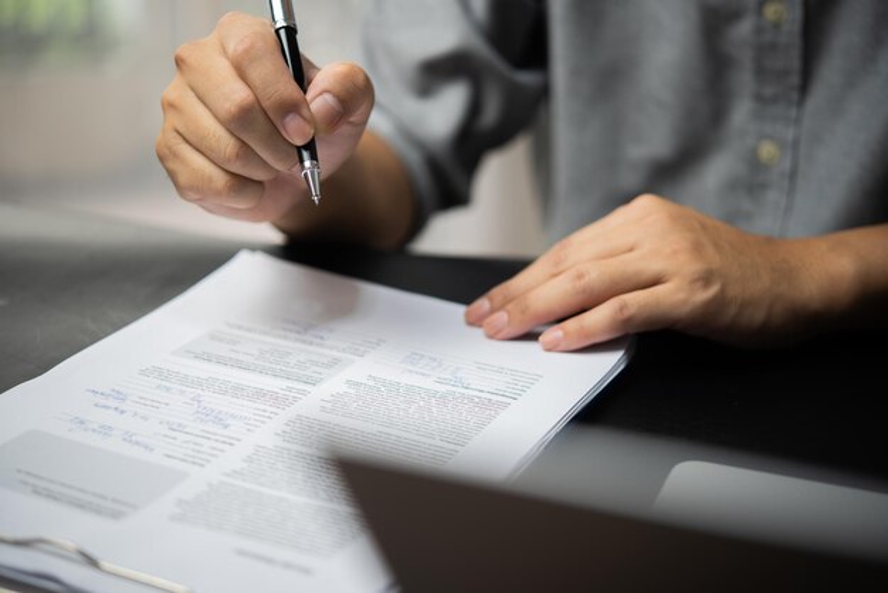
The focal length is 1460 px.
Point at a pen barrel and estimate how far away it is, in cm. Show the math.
Pixel: (300, 78)
Endpoints: (287, 27), (309, 161)
Size in the image = √((309 − 287)² + (161 − 27)²) = 136 px
Physical size ≈ 6.3 cm
Distance = focal length × physical size ÷ size in the image = 1460 × 6.3 ÷ 136 = 67.6 cm
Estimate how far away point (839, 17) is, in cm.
85.5
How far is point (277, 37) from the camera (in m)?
0.682
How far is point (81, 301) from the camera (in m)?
0.728
